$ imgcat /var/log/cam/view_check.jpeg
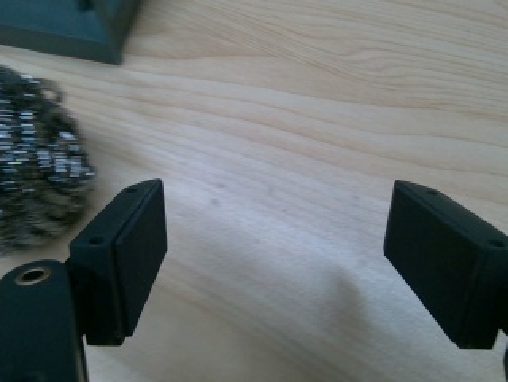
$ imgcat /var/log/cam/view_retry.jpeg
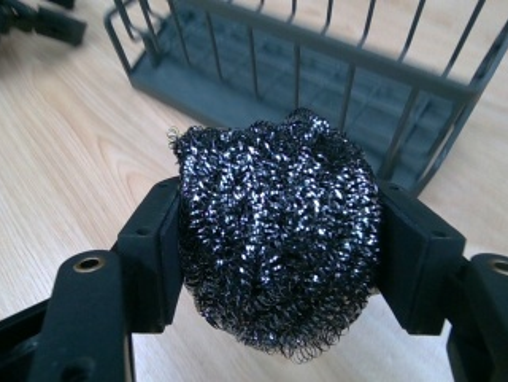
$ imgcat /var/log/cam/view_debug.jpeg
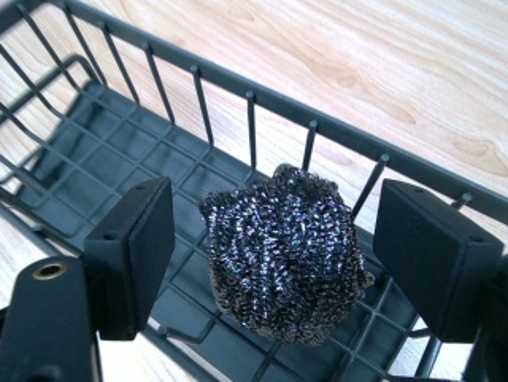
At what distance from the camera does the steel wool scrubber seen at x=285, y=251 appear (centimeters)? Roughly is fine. About 11 cm.
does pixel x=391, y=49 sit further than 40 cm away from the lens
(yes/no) no
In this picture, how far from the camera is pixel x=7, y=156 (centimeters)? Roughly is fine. Estimated at 25 cm.
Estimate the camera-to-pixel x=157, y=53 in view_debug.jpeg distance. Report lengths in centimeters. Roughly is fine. I'd estimate 15 cm.
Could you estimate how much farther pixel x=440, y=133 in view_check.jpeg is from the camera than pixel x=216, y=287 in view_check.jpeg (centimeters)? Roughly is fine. Looks like 3 cm.
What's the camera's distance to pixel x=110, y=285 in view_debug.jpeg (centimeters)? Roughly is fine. Depth: 7 cm.
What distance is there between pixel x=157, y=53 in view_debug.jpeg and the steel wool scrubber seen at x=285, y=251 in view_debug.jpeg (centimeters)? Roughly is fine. The distance is about 10 cm.
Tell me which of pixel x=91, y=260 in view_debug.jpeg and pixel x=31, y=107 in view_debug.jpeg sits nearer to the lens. Pixel x=91, y=260 in view_debug.jpeg, I think.
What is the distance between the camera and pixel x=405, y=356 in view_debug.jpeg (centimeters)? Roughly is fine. 18 cm.
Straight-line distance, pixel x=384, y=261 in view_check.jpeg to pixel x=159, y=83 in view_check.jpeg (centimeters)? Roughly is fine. Around 13 cm.
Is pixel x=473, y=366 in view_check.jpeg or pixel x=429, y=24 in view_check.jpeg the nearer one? That would be pixel x=473, y=366 in view_check.jpeg.
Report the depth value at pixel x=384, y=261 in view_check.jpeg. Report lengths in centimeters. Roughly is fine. That's 13 cm.
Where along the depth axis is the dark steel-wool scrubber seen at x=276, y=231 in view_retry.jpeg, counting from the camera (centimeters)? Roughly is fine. 8 cm.
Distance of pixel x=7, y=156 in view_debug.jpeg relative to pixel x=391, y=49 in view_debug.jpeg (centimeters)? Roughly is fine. Around 31 cm.
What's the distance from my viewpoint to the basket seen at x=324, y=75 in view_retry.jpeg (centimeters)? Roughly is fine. Somewhere near 26 cm.
